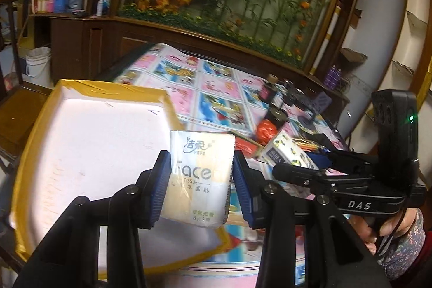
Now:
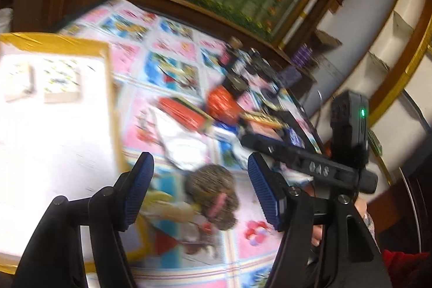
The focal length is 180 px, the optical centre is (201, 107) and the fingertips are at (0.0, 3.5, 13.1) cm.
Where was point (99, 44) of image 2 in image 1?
[159, 92]
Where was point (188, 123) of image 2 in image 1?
[244, 151]
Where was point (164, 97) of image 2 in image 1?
[221, 132]
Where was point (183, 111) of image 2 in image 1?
[238, 142]
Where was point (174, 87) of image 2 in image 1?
[227, 123]
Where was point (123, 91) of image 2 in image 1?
[188, 128]
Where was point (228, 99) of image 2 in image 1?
[272, 129]
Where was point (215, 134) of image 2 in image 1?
[266, 159]
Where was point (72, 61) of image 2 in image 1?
[134, 106]
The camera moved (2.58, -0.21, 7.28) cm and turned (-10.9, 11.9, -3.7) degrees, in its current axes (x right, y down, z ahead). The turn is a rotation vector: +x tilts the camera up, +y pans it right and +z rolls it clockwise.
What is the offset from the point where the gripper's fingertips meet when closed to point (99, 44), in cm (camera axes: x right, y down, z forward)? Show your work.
Same point in image 1: (159, 92)
Lens distortion: too large to triangulate
Estimated depth ~ 26.3 cm
Right of the camera ~ -17.6 cm
Down from the camera ~ -10.9 cm
Offset = (right, down, depth) - fingertips = (-17.6, -10.9, 26.3) - (0.0, 3.5, 13.1) = (-17.6, -14.4, 13.2) cm
Would closing now pinch that exact spot? no
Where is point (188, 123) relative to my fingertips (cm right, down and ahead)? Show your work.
Same point in image 1: (244, 151)
Lens distortion: too large to triangulate
Estimated depth ~ 25.1 cm
Right of the camera = (x - centre x) * depth / focal length = (188 - 201) * 25.1 / 180 = -1.8 cm
Down from the camera = (y - centre y) * depth / focal length = (123 - 107) * 25.1 / 180 = 2.2 cm
Offset = (right, down, depth) - fingertips = (-1.8, 2.2, 25.1) - (0.0, 3.5, 13.1) = (-1.8, -1.3, 12.0) cm
Would closing now pinch that exact spot? no
